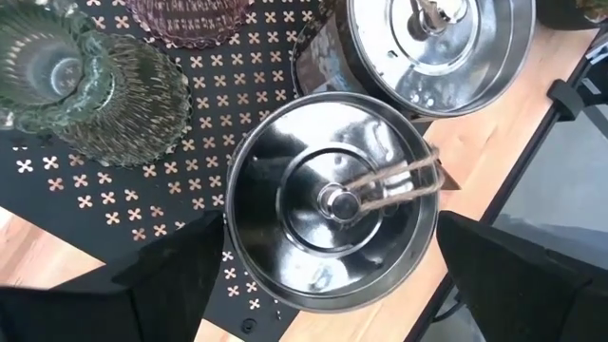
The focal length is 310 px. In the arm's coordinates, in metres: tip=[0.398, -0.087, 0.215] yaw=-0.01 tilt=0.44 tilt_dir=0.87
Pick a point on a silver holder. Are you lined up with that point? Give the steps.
Silver holder: pixel (331, 201)
Going straight down, the gripper lands at: (331, 225)
Error right in the image ≈ -0.002 m
Error up in the image ≈ 0.009 m
Image right, in the arm's axes = (cos(yaw), sin(yaw)) = (cos(-0.01), sin(-0.01)) = (1.000, -0.010)
Image up, in the arm's axes = (-sin(yaw), cos(yaw)) = (0.010, 1.000)
Move = error right * image right + error up * image up = -0.002 * (1.000, -0.010) + 0.009 * (0.010, 1.000) = (-0.002, 0.009) m
Target = tip + move = (0.398, -0.087) + (-0.002, 0.009) = (0.396, -0.078) m
Distance to move = sqrt((-0.002)^2 + 0.009^2) = 0.009 m
Lined up (within 0.02 m)? 0.009 < 0.02, so yes
